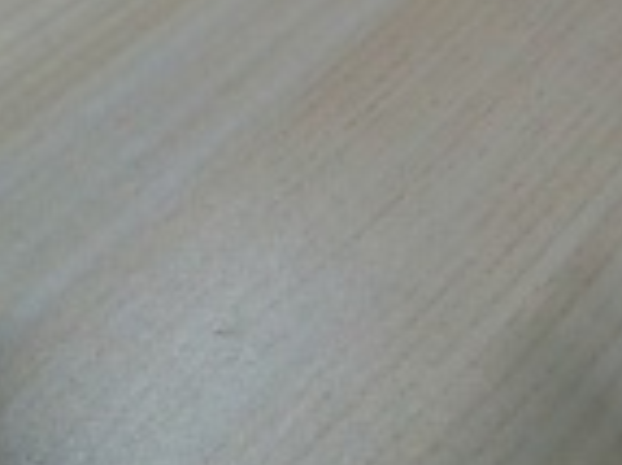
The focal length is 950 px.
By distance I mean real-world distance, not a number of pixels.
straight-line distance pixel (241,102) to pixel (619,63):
5.3cm.
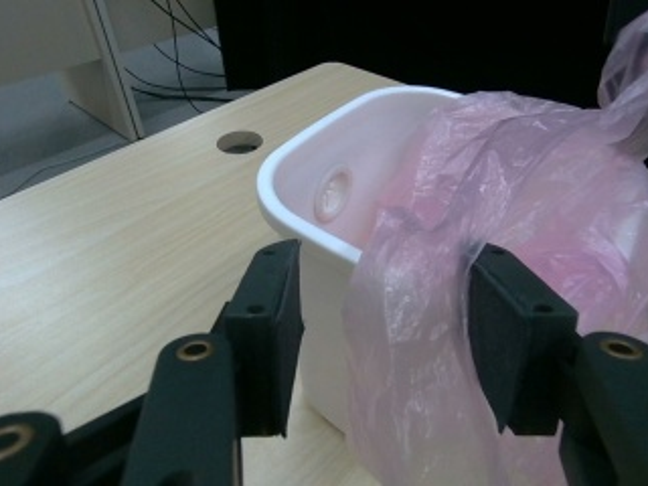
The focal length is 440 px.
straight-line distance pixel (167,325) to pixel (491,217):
26.3cm.
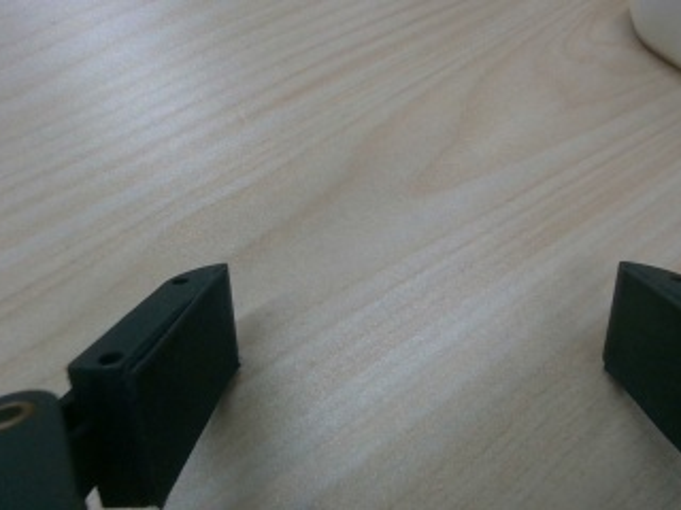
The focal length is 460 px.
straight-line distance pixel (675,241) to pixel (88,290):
14.8cm.
